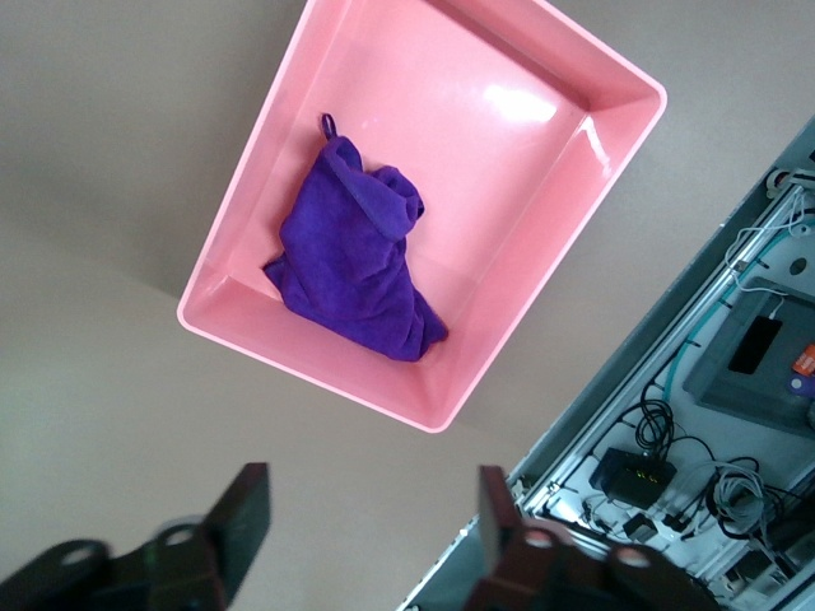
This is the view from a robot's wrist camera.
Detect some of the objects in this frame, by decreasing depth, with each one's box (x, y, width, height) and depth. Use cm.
- coiled white cable: [712, 465, 60, 73]; 157.4 cm
- black power adapter: [623, 513, 35, 31]; 157.3 cm
- black power adapter: [590, 448, 86, 61]; 144.6 cm
- coiled black cable: [620, 398, 55, 63]; 143.1 cm
- purple cloth: [264, 117, 183, 245]; 44.7 cm
- pink plastic bin: [178, 0, 488, 432]; 43.5 cm

